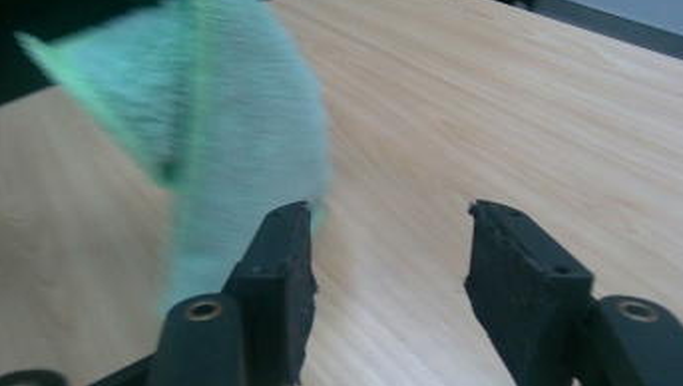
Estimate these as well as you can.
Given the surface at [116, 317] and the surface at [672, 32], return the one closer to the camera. The surface at [116, 317].
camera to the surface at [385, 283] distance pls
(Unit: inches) Roughly 9.7 inches.
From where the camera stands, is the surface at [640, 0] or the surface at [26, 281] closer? The surface at [26, 281].
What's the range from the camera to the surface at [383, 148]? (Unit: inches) Roughly 13.0 inches.
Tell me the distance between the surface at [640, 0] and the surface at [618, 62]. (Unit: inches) Roughly 56.2 inches.
